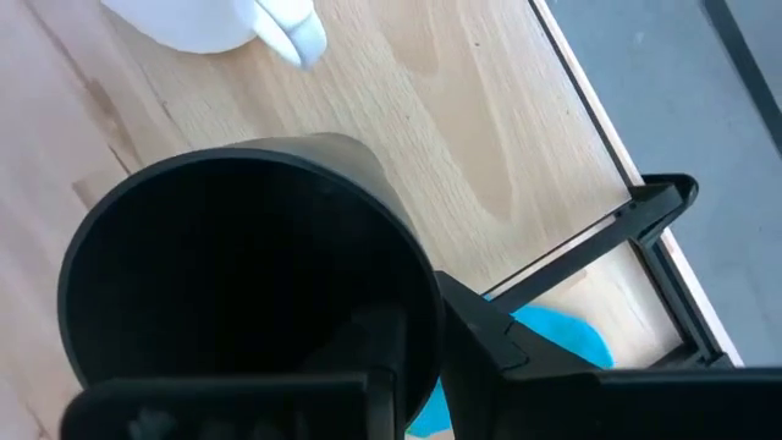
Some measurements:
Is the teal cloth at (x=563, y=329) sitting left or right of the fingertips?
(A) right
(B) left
A
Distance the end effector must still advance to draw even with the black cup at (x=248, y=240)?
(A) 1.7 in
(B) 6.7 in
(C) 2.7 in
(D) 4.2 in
A
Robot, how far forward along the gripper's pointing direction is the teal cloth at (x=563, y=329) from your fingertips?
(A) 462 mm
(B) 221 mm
B
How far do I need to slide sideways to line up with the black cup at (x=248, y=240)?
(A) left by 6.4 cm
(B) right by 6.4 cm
A
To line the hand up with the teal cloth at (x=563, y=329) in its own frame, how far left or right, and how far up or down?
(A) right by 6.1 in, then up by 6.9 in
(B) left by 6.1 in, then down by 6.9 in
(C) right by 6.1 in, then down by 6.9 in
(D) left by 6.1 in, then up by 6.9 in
C
